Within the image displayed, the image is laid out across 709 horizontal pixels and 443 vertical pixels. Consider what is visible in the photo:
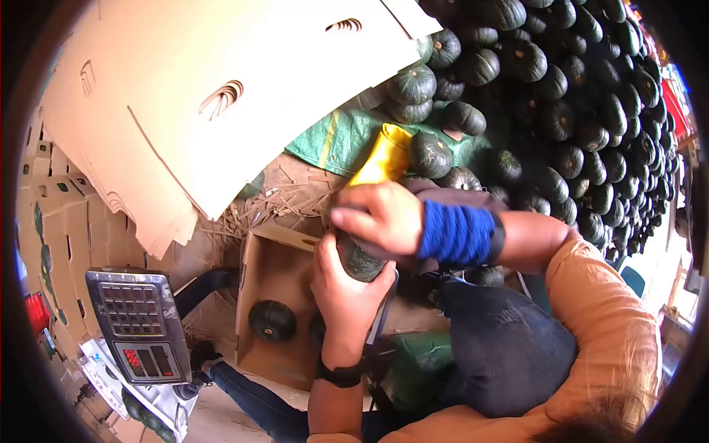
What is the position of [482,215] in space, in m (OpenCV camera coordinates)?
(0.134, -0.002, 0.228)

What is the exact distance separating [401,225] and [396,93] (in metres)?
0.29

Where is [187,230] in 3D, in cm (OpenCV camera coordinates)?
(-20.0, 1.5, 20.4)

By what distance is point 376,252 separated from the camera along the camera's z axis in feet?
0.80

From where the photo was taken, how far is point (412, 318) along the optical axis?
561 mm

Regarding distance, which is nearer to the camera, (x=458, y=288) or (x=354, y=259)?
(x=354, y=259)

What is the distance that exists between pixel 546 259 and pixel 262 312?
18.68 inches

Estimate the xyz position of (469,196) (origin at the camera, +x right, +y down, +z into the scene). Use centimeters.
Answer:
(22.2, -4.5, 43.3)

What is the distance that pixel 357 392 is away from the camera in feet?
0.80

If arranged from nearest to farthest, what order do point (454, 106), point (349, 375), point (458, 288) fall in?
1. point (349, 375)
2. point (458, 288)
3. point (454, 106)

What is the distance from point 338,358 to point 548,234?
0.30 meters

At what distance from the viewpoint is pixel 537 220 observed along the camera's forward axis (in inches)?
8.81

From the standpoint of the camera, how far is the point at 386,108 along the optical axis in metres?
0.44

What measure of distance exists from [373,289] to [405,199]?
10.5cm

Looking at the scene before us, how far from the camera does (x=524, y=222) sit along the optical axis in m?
0.23

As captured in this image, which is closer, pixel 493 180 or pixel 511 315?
pixel 511 315

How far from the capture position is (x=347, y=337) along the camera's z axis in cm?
23.0

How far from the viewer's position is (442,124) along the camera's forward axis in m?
0.46

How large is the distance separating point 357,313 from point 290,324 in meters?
0.24

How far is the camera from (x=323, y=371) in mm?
231

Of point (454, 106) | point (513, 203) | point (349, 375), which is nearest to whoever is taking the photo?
point (349, 375)

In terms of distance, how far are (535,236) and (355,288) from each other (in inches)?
8.87

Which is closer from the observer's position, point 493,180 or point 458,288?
point 458,288
